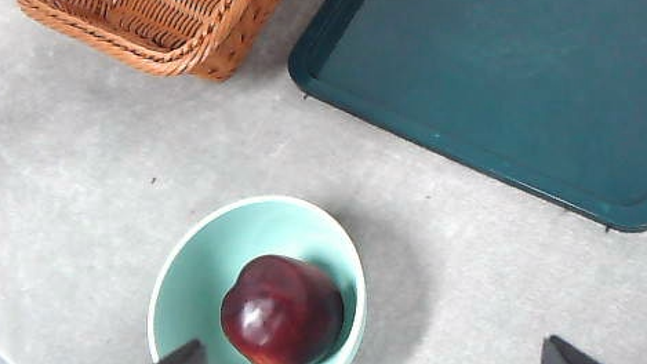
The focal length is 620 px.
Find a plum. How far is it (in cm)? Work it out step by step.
Position in the image: (282, 312)
Opposite edges: (252, 363), (316, 265)
Apparent size = sqrt((316 - 252)^2 + (363 - 265)^2) = 117 px
Physical size: about 6.2 cm
Distance = focal length * physical size / apparent size = 620 * 6.2 / 117 = 32.9 cm
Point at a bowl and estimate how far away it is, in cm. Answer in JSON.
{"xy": [184, 292], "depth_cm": 34.3}
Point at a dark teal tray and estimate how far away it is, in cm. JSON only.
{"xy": [530, 59], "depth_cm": 38.9}
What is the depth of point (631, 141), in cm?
35.3
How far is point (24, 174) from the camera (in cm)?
47.2
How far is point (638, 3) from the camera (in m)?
0.38
